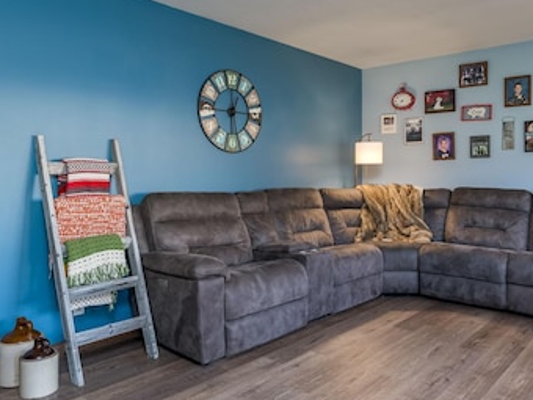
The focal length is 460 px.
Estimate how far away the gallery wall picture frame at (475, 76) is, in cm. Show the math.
Opposite edges: (458, 74), (488, 74)
Real size ≈ 31.0 cm
Size in the image = 488 - 458 = 30 px
Distance from the camera = focal length × real size / size in the image = 460 × 31.0 / 30 = 475.3 cm
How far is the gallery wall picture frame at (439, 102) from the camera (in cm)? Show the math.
Opposite edges: (423, 101), (455, 101)
Real size ≈ 34.4 cm
Size in the image = 455 - 423 = 32 px
Distance from the camera = focal length × real size / size in the image = 460 × 34.4 / 32 = 494.5 cm
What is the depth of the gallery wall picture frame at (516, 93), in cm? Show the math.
Opposite edges: (517, 75), (517, 106)
Real size ≈ 30.2 cm
Size in the image = 106 - 75 = 31 px
Distance from the camera = focal length × real size / size in the image = 460 × 30.2 / 31 = 448.1 cm
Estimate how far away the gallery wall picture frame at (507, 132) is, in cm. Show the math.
Opposite edges: (508, 117), (508, 150)
Real size ≈ 32.4 cm
Size in the image = 150 - 117 = 33 px
Distance from the camera = focal length × real size / size in the image = 460 × 32.4 / 33 = 451.6 cm
